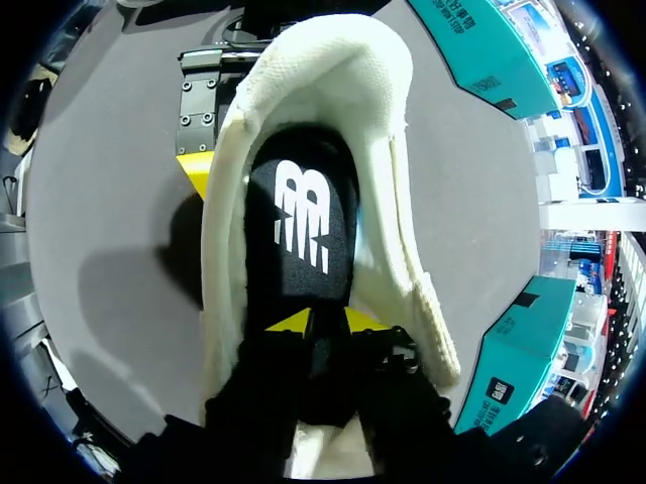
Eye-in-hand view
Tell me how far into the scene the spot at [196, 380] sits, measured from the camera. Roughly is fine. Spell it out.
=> Five inches
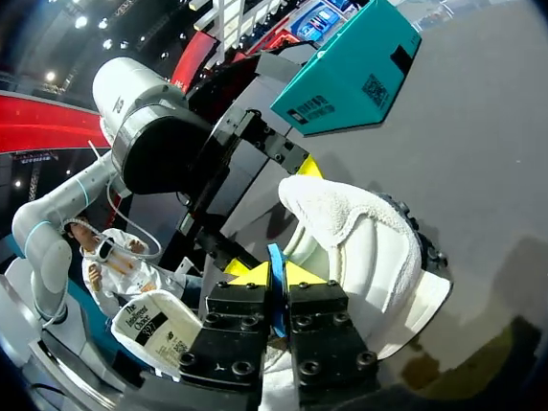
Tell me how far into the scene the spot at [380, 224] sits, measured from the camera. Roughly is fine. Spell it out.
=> Three inches
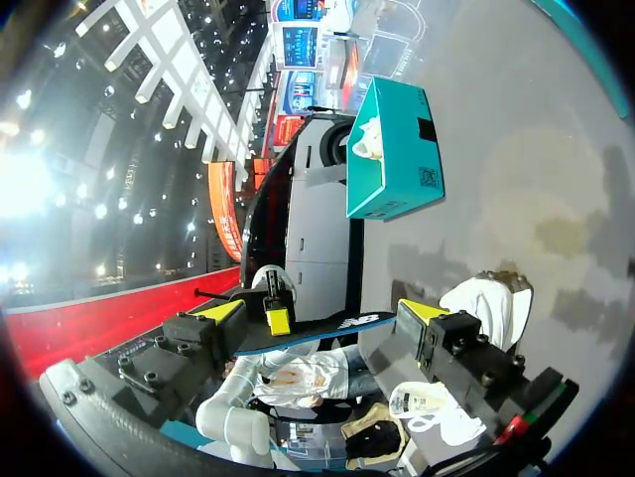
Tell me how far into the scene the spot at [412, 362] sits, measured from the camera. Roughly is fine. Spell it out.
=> Seventeen inches
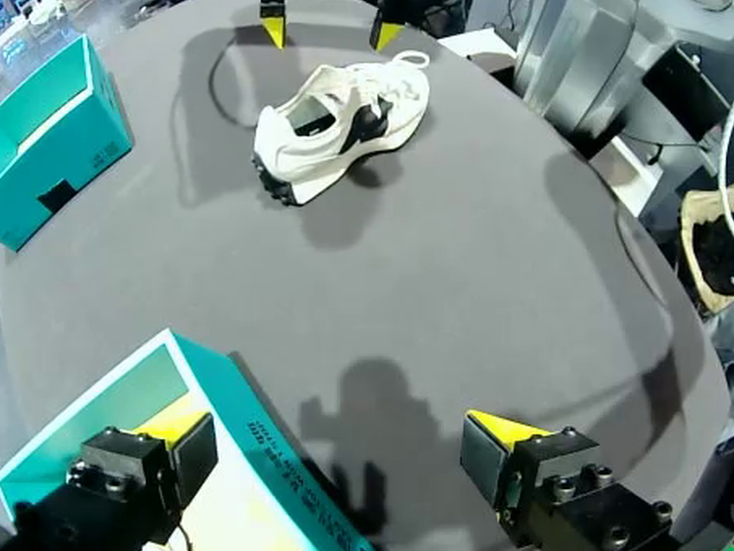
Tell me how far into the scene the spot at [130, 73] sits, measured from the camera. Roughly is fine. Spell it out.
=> Twenty-one inches
